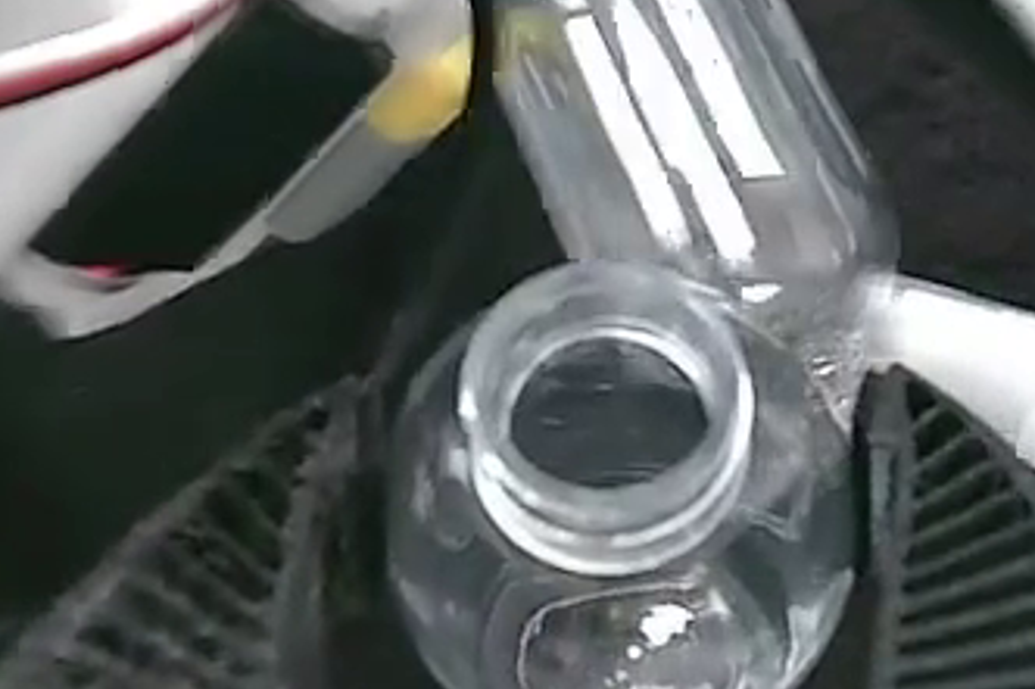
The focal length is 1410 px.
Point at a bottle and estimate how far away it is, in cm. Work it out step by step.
Position in the image: (674, 116)
Endpoints: (530, 168), (799, 30)
Size in pixels = sqrt((799 - 530)**2 + (168 - 30)**2) = 302 px
True size ~ 4.5 cm
Distance from the camera = focal length * true size / size in pixels = 1410 * 4.5 / 302 = 21.0 cm
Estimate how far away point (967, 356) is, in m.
0.20
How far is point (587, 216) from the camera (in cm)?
20.0
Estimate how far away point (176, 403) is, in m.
0.21
